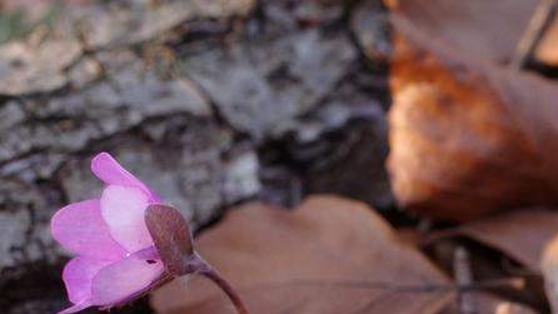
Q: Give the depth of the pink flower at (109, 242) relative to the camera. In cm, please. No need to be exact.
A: Approximately 23 centimetres
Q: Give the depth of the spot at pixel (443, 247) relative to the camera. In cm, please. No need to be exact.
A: Approximately 33 centimetres
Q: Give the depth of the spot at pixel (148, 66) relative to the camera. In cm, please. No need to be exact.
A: Approximately 32 centimetres
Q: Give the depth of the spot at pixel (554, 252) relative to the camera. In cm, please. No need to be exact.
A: Approximately 30 centimetres
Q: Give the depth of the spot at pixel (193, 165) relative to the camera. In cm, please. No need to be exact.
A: Approximately 31 centimetres
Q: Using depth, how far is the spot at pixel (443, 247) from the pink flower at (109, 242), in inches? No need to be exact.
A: Approximately 5 inches
